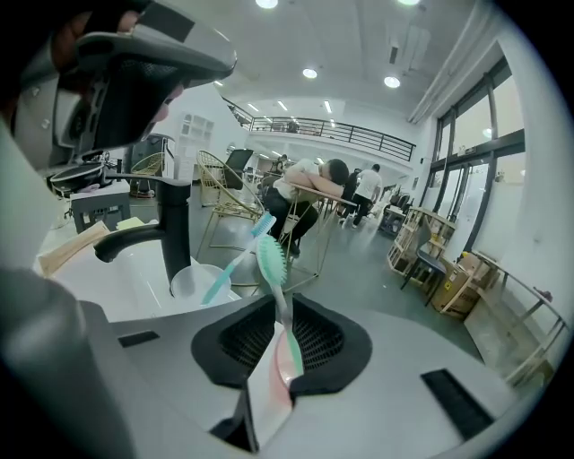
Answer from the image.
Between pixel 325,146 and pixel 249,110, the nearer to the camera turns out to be pixel 325,146.
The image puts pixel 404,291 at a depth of 1.07m.
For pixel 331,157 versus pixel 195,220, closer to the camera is pixel 195,220.
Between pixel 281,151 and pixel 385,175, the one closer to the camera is pixel 385,175.
